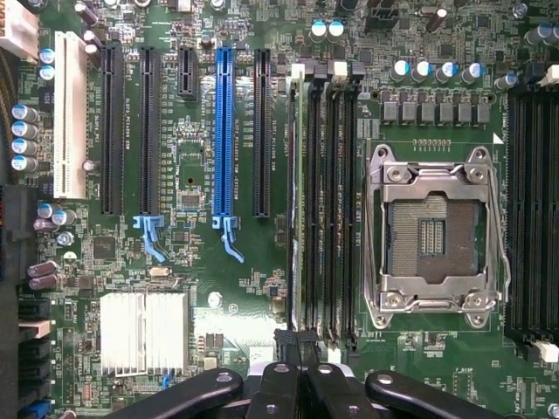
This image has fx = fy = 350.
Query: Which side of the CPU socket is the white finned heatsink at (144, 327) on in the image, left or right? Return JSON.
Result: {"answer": "left"}
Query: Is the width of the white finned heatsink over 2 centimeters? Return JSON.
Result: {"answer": true}
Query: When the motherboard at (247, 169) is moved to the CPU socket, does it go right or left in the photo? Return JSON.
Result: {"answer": "right"}
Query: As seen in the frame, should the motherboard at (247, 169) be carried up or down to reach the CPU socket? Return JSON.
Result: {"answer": "down"}
